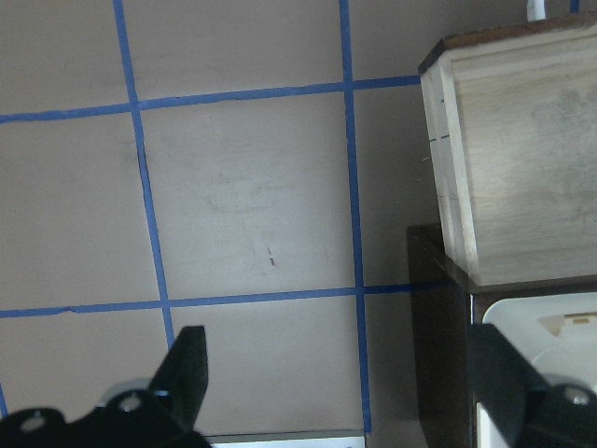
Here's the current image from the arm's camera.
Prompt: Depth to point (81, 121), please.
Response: 49.5 cm

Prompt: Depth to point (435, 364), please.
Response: 43.0 cm

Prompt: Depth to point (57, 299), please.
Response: 54.2 cm

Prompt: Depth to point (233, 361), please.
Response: 55.2 cm

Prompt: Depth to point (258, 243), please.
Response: 51.9 cm

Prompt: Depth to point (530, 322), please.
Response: 26.7 cm

